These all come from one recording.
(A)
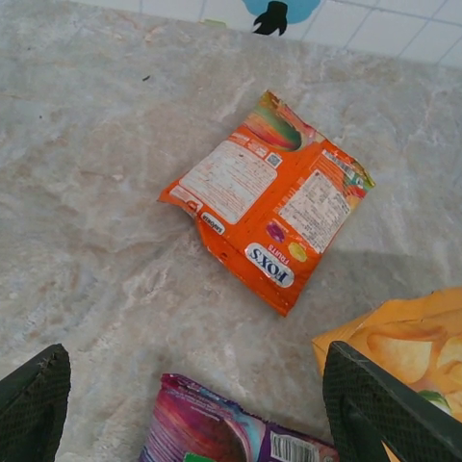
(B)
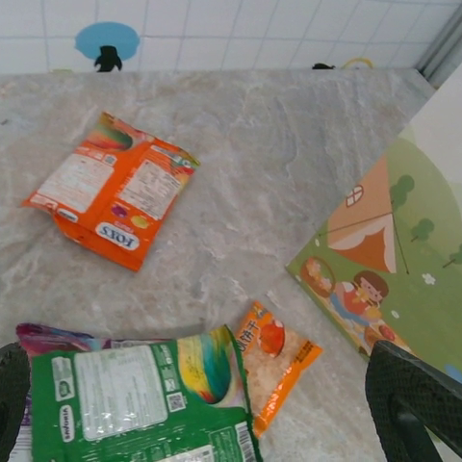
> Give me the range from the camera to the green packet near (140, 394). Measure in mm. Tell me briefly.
Its depth is about 266 mm.
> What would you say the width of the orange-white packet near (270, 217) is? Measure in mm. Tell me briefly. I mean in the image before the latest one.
About 124 mm across.
